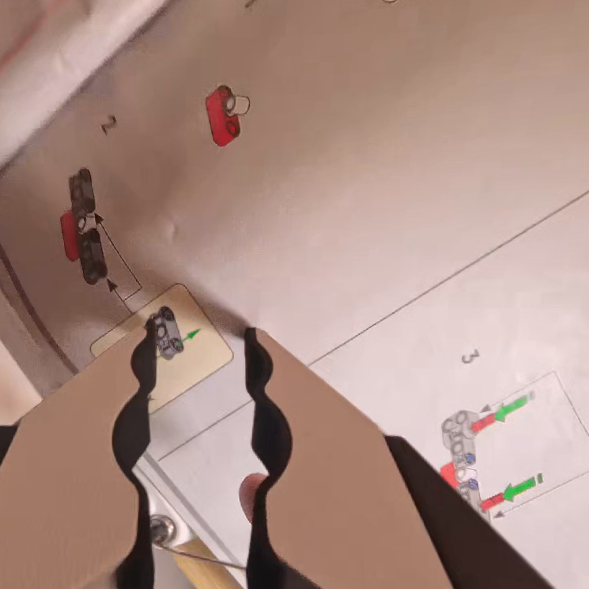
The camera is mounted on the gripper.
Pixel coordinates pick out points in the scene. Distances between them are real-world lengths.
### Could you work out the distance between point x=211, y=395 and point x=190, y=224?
5.4 cm.

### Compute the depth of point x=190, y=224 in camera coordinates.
15.3 cm.

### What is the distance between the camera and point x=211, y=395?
15.8 cm.

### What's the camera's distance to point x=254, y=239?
15.5 cm.

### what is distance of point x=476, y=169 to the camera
16.2 cm.

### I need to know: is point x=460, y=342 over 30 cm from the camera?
No.

